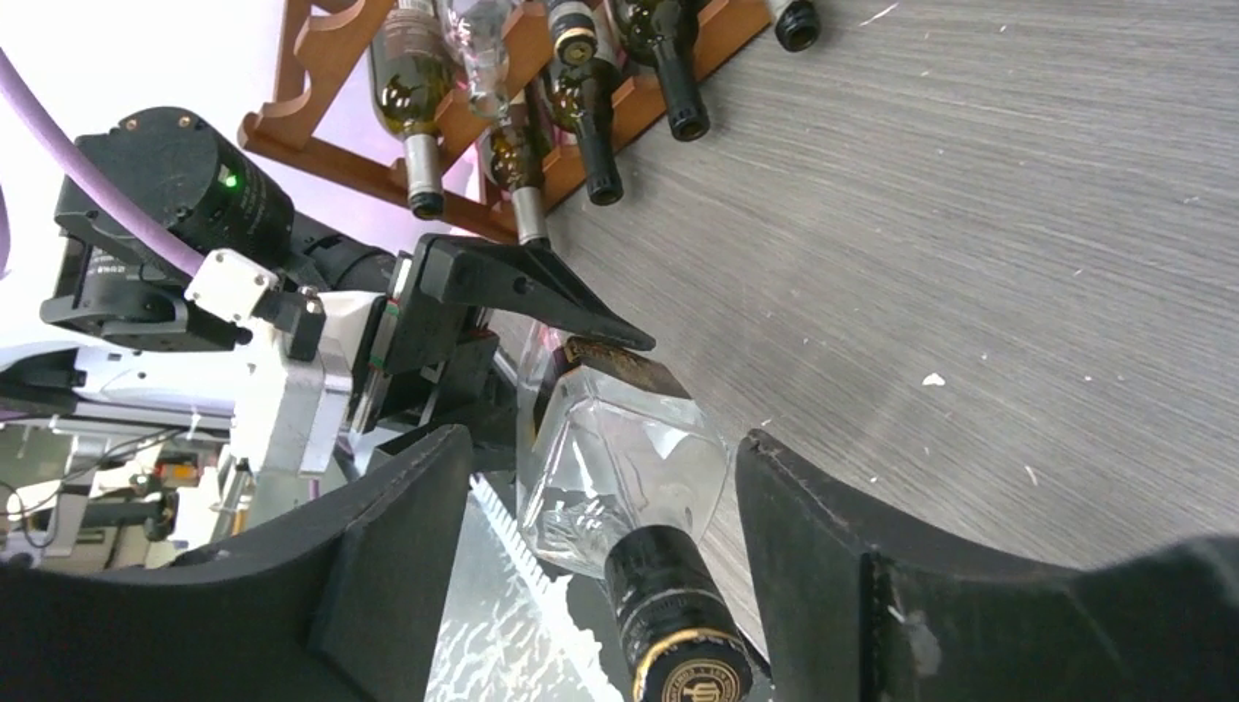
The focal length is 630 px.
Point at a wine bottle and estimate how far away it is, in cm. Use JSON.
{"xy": [582, 84], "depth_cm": 54.0}
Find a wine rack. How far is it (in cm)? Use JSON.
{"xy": [325, 40], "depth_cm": 42.9}
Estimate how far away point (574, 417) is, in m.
0.221
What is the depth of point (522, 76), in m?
0.478
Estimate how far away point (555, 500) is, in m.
0.210
